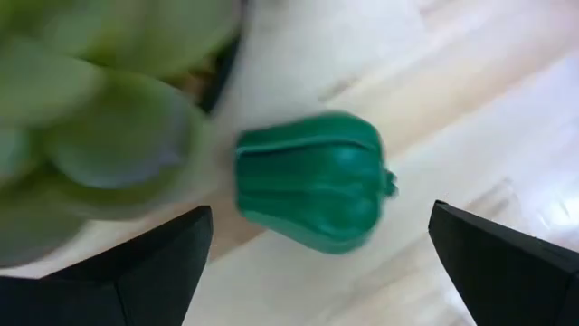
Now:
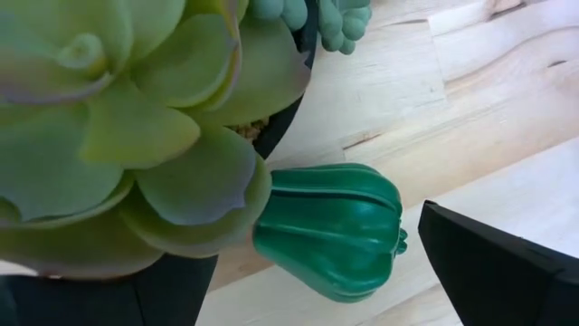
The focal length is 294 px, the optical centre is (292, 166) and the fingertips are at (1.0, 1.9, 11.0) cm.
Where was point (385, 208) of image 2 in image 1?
[366, 150]
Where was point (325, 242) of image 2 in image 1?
[310, 195]
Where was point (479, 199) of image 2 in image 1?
[474, 133]
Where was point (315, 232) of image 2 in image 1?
[298, 187]
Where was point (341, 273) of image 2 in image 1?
[331, 224]
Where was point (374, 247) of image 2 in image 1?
[359, 192]
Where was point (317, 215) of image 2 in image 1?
[296, 168]
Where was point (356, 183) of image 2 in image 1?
[333, 129]
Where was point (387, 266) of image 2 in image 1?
[375, 209]
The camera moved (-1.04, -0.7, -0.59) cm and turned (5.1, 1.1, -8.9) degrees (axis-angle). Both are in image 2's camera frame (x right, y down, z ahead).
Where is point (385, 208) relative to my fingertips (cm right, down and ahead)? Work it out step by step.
Match in image 1: (366, 150)
Lens distortion: small
Corrected for the turn = (366, 150) rotated by (-5.1, -1.1, 8.9) degrees = (360, 187)
Shift in x = 360 - 385 = -25 px
Pixels from centre = 360 - 292 = 68 px
Depth = (focal length · move right - pixels from centre · move ahead) / shift = (294 · (-1.04) - 68 · (-0.59)) / (-25) = (-305.76 - (-40.12)) / (-25) = -265.64 / (-25) = 10.6 cm
Right of the camera = (x - centre x) · depth / focal length = (385 - 292) · 10.6 / 294 = 3.4 cm
Down from the camera = (y - centre y) · depth / focal length = (208 - 166) · 10.6 / 294 = 1.5 cm
Offset = (right, down, depth) - fingertips = (3.4, 1.5, 10.6) - (1.0, 1.9, 11.0) = (2.4, -0.4, -0.4) cm
Between the fingers? maybe
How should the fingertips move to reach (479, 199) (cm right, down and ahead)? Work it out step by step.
Match in image 1: (474, 133)
Lens distortion: small, but the point shifts too little to triangulate reliably
Depth ≈ 15.4 cm
Right of the camera = (x - centre x) · depth / focal length = (479 - 292) · 15.4 / 294 = 9.8 cm
Down from the camera = (y - centre y) · depth / focal length = (199 - 166) · 15.4 / 294 = 1.7 cm
Offset = (right, down, depth) - fingertips = (9.8, 1.7, 15.4) - (1.0, 1.9, 11.0) = (8.8, -0.2, 4.4) cm
Between the fingers? no
